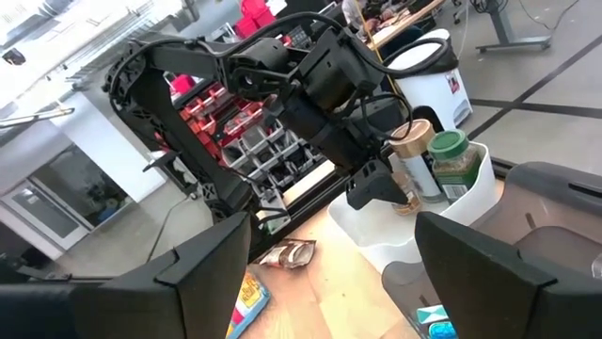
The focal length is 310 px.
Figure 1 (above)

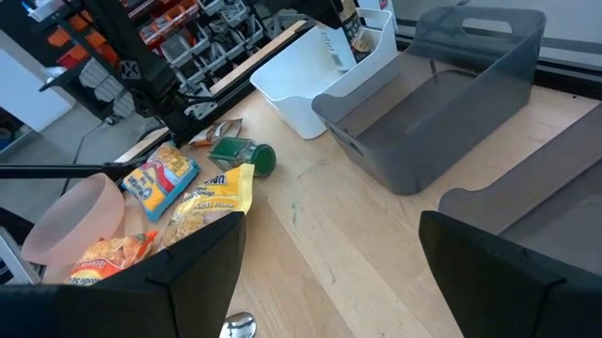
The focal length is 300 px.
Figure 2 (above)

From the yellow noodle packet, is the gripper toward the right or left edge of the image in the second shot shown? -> right
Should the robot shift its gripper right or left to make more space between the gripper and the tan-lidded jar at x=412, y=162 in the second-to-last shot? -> left
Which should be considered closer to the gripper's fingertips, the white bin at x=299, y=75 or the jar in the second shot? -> jar
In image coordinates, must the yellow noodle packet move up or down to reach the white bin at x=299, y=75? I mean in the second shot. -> up
